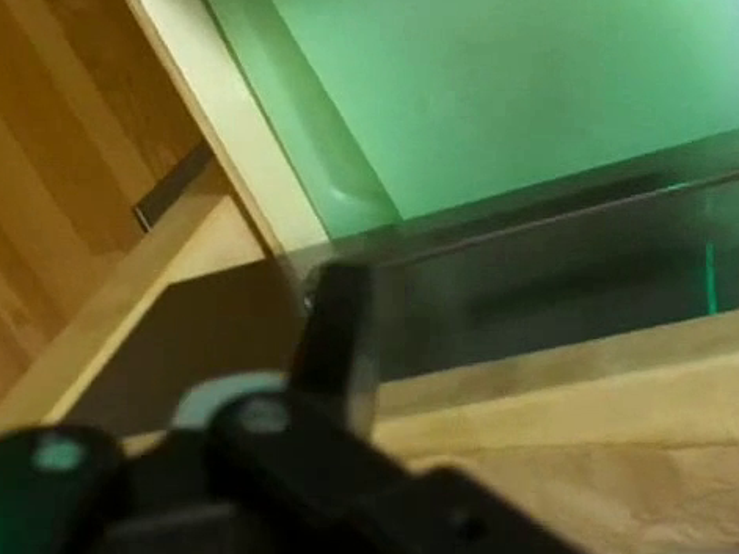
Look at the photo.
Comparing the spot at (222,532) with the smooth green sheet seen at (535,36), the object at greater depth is the smooth green sheet seen at (535,36).
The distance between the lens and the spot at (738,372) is 0.355 meters.
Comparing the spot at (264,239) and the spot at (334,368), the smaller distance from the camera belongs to the spot at (334,368).
